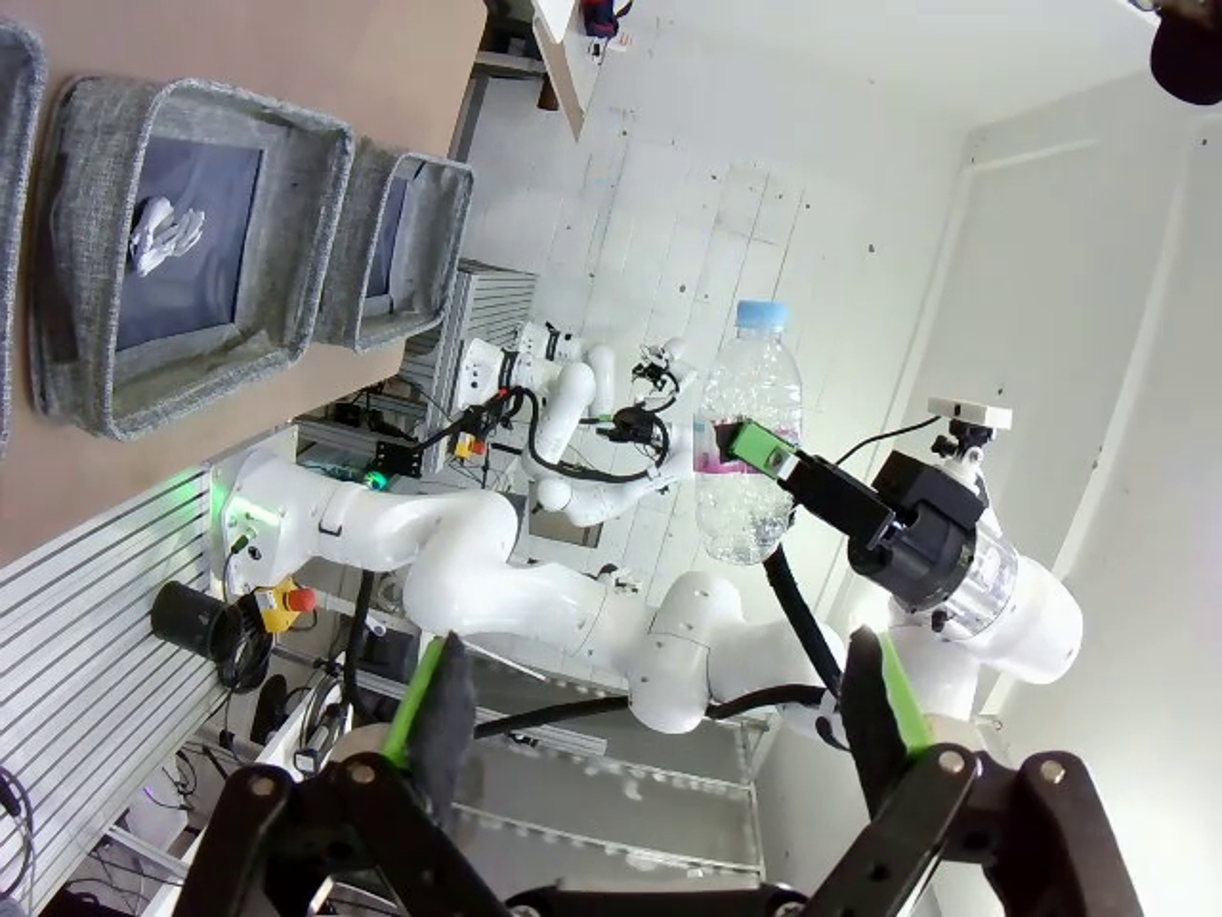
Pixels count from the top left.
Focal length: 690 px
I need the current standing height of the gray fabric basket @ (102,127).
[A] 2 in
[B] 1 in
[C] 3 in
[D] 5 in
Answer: C
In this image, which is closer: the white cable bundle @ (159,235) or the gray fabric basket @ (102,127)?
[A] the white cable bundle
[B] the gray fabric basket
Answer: B
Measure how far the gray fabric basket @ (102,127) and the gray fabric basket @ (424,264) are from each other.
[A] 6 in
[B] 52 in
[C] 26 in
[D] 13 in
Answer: C
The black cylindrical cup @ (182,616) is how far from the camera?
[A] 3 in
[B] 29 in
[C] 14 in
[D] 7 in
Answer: B
